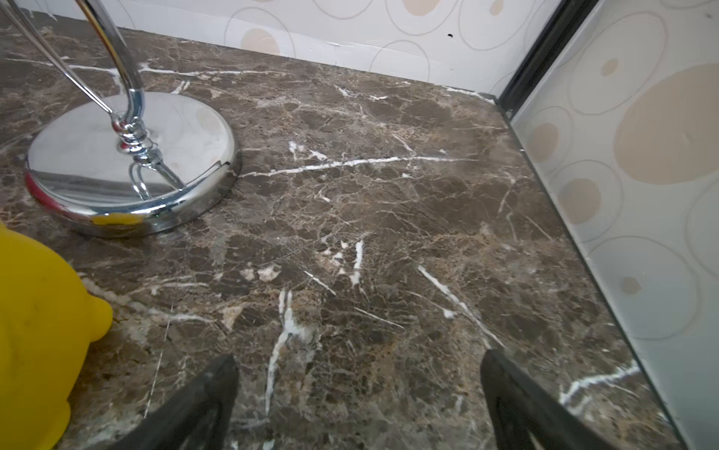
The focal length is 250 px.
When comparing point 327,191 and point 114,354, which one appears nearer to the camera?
point 114,354

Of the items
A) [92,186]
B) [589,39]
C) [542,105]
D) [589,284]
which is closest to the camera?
[92,186]

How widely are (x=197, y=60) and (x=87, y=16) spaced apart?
0.23 metres

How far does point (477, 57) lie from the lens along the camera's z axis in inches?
16.02

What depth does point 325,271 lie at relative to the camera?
0.20 meters

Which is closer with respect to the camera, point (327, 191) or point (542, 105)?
point (327, 191)

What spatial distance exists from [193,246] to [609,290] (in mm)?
434

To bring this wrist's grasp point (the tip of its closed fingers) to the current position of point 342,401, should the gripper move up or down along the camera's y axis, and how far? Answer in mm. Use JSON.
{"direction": "down", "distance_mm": 54}

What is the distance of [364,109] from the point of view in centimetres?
33.2

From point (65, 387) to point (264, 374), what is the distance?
0.298ft

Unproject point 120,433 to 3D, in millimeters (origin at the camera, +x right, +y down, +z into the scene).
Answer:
(-126, 104, 133)

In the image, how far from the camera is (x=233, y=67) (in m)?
0.33

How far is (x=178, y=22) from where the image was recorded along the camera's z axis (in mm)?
358

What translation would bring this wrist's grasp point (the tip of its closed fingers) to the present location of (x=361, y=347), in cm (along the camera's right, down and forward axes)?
(0.2, 3.0, 8.2)

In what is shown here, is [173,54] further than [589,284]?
Yes

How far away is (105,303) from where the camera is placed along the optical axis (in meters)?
0.16

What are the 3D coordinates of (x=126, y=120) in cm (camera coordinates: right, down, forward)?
(-17.2, -7.1, 18.6)

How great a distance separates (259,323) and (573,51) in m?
0.52

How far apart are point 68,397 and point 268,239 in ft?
0.44

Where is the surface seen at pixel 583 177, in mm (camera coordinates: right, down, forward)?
(301, -57, 335)

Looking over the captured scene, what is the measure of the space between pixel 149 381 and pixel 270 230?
114mm

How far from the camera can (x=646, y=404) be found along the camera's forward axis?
193mm

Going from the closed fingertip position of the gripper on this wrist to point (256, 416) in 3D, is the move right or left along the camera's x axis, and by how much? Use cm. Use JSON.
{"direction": "left", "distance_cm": 6.0}

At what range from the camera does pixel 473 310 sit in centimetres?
20.8

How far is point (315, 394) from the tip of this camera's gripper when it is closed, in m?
0.08

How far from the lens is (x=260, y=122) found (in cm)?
28.1

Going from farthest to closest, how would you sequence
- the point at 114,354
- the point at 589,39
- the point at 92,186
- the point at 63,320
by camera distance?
1. the point at 589,39
2. the point at 92,186
3. the point at 114,354
4. the point at 63,320
